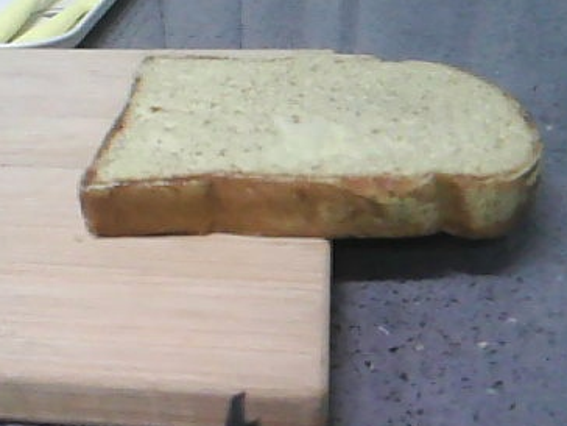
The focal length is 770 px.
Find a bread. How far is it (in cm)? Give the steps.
Pixel: (313, 142)
Opposite edges: (104, 142), (541, 148)
Size in the image = √((541 − 104)² + (148 − 142)²) = 437 px
True size ≈ 14.0 cm
Distance = focal length × true size ÷ size in the image = 770 × 14.0 ÷ 437 = 24.7 cm
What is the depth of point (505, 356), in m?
0.210
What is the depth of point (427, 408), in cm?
19.5
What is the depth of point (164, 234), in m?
0.238
